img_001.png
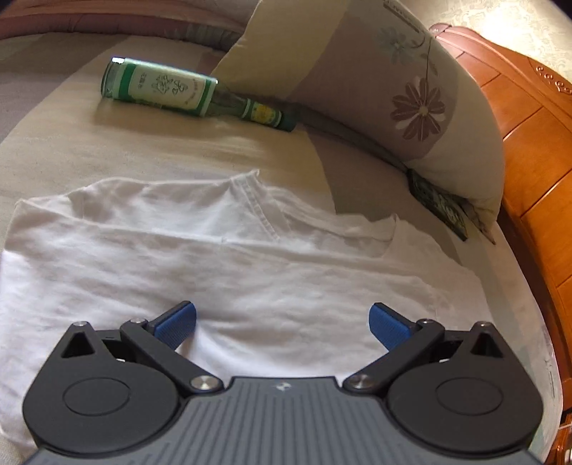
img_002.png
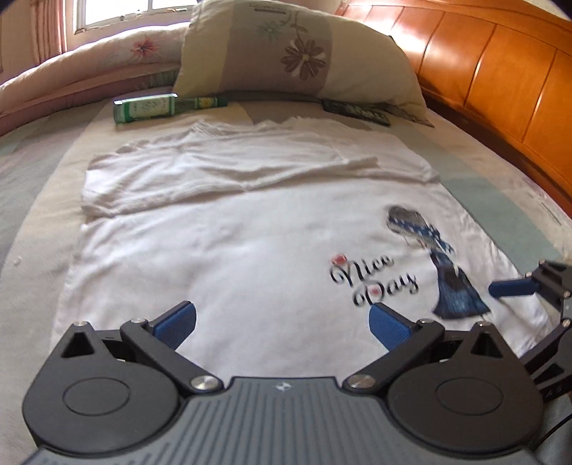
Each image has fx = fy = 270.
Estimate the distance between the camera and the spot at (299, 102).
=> The spot at (299, 102) lies at roughly 572 millimetres from the camera.
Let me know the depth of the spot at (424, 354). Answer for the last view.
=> The spot at (424, 354) sits 69 millimetres from the camera.
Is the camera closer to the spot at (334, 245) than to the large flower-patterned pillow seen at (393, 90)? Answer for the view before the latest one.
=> yes
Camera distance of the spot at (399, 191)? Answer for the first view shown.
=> The spot at (399, 191) lies at roughly 373 millimetres from the camera.
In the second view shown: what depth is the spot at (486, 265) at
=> The spot at (486, 265) lies at roughly 244 millimetres from the camera.
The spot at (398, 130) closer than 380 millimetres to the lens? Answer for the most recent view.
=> no
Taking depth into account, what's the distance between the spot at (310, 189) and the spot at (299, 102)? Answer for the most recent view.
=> distance from the spot at (310, 189) to the spot at (299, 102) is roughly 383 millimetres
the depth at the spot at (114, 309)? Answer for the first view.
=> The estimated depth of the spot at (114, 309) from the camera is 123 millimetres.
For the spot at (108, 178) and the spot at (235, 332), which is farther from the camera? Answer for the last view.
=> Given the spot at (108, 178) and the spot at (235, 332), the farther one from the lens is the spot at (108, 178).
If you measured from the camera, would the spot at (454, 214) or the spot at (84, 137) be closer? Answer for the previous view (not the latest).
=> When the spot at (454, 214) and the spot at (84, 137) are compared by distance to the camera, the closer is the spot at (84, 137).
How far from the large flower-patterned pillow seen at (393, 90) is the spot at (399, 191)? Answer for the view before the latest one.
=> A straight line from the spot at (399, 191) to the large flower-patterned pillow seen at (393, 90) would be 153 millimetres long.
